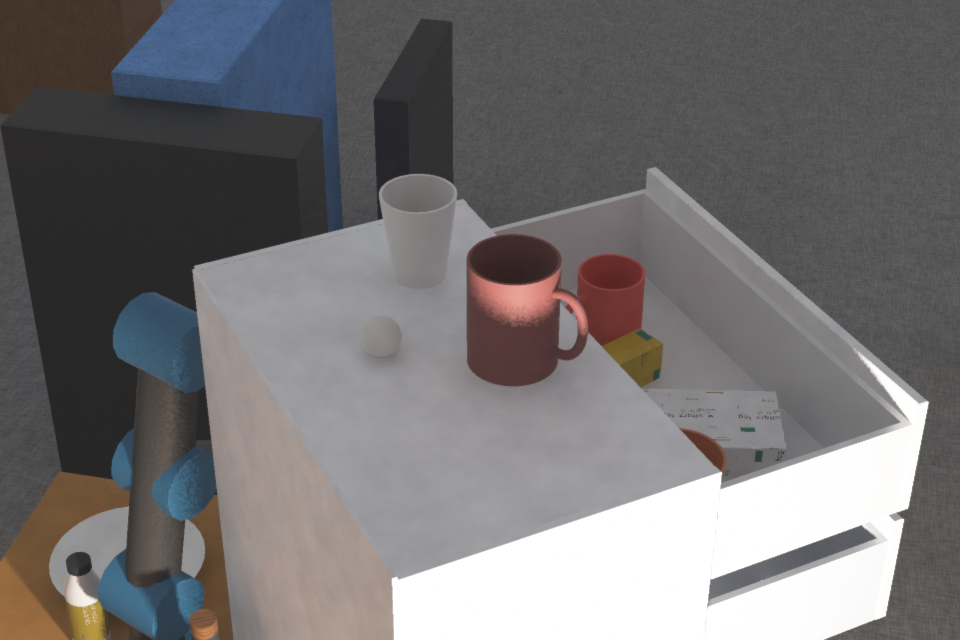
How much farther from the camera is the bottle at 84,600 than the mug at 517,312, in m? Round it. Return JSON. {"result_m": 0.5}
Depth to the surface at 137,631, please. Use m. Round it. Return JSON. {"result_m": 2.0}
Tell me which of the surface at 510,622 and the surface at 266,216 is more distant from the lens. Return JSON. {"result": "surface at 266,216"}
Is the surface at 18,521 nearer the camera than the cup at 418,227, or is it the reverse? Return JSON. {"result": "cup at 418,227"}
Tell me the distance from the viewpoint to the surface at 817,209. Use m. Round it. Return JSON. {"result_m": 4.6}
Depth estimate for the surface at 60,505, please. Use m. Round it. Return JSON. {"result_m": 2.4}
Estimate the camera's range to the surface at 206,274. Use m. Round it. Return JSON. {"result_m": 1.8}
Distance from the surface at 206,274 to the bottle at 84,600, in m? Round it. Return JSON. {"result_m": 0.5}
